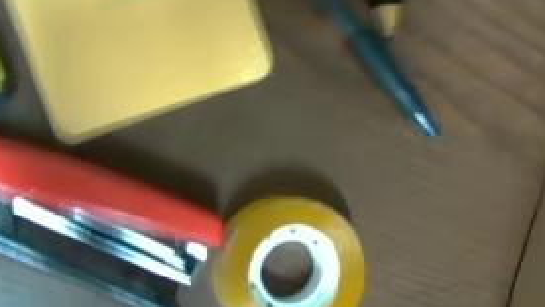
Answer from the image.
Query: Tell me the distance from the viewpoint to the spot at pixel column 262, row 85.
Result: 25.0 centimeters
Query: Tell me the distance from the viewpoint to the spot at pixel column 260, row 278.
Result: 23.8 centimeters
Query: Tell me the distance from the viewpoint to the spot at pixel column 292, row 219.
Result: 23.3 centimeters
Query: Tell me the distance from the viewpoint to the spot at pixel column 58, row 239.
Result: 21.2 centimeters
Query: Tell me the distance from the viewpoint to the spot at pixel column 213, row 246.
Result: 24.3 centimeters
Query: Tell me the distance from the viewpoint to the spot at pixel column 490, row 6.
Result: 28.0 centimeters
